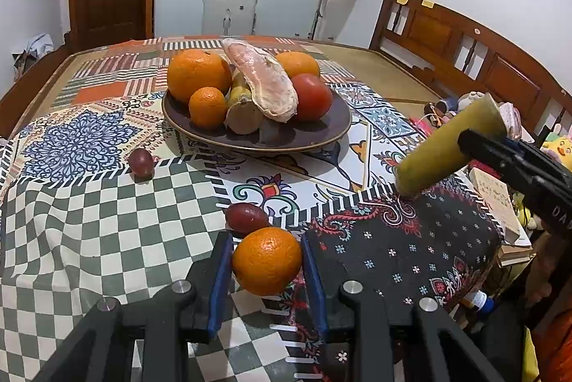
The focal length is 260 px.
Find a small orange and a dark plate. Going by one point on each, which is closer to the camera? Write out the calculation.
Small orange: at (266, 259), depth ≈ 10.2 cm
Dark plate: at (292, 135), depth ≈ 23.3 cm
Depths: 10.2 < 23.3
Closer to the camera: small orange
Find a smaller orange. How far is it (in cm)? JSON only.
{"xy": [296, 62], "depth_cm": 26.4}
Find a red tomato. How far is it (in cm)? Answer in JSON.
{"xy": [314, 96], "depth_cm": 22.9}
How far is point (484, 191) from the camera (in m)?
0.376
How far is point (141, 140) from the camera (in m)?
0.221
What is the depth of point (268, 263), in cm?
10.1
